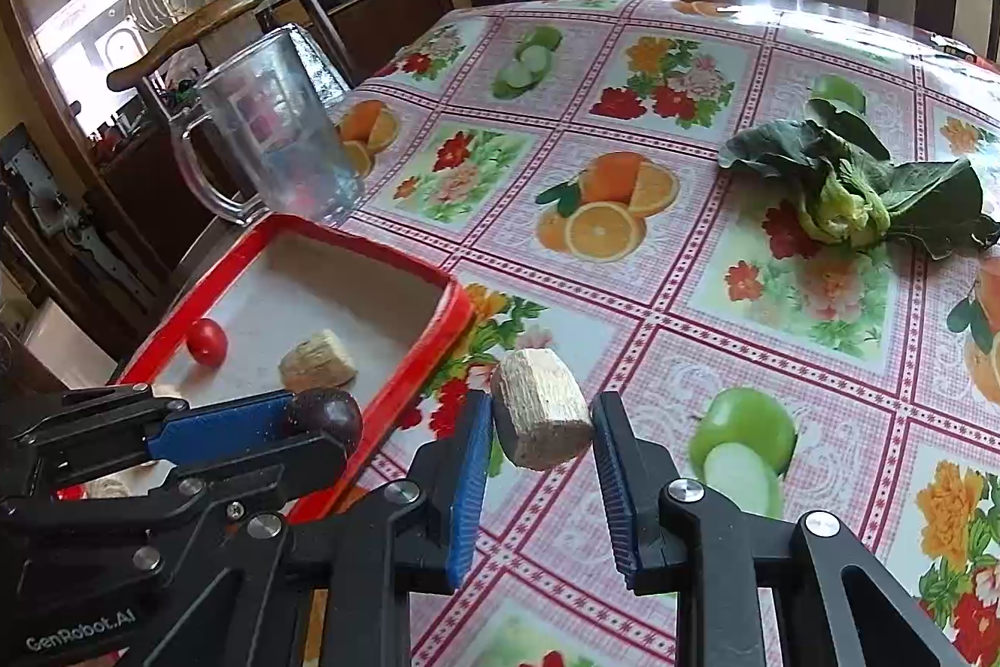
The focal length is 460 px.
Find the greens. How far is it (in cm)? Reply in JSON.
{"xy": [857, 196], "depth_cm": 18.6}
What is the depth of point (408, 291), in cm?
24.1
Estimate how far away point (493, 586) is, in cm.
14.4
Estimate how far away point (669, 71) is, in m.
0.30
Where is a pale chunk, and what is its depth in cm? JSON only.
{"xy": [539, 418], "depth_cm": 10.9}
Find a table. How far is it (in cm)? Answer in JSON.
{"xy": [789, 354], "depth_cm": 17.8}
